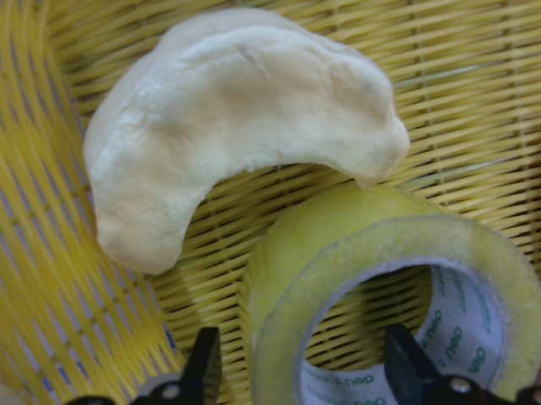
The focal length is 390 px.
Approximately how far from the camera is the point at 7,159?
124 mm

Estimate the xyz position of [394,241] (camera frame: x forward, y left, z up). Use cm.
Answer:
(12.7, -3.9, -1.3)

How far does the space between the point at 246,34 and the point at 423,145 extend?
0.098m

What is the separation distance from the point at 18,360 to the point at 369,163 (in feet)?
0.422

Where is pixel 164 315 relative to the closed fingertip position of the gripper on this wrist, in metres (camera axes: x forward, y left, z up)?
(0.016, 0.060, 0.007)

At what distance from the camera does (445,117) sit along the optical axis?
0.554 feet

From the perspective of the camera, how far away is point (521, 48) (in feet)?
0.536

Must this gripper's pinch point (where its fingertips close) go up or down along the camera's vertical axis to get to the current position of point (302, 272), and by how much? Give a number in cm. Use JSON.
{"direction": "up", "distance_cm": 3.5}

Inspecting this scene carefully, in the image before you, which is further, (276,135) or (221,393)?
(221,393)

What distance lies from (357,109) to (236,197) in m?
0.064

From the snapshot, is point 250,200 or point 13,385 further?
point 250,200

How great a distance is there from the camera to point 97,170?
0.119 m

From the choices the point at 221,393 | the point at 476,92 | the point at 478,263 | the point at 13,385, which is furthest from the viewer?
the point at 221,393

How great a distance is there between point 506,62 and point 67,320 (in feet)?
0.648

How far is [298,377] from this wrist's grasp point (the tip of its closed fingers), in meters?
0.026

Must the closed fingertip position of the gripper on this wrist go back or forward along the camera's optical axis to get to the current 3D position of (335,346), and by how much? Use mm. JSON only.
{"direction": "forward", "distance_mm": 34}

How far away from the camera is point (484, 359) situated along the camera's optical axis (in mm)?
155

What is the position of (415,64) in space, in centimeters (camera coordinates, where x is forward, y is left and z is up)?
(16.1, -5.9, 5.7)

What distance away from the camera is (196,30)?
0.110m

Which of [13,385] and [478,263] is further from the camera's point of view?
[478,263]

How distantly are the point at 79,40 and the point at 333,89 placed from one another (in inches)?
3.77

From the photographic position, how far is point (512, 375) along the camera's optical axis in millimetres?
150

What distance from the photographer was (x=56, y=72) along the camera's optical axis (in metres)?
0.144

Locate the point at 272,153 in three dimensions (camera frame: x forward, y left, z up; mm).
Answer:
(131, 0, 17)

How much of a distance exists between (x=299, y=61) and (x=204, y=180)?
0.049 meters

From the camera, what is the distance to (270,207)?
0.170m

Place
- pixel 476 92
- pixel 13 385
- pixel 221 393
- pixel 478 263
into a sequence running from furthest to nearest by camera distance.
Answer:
1. pixel 221 393
2. pixel 476 92
3. pixel 478 263
4. pixel 13 385
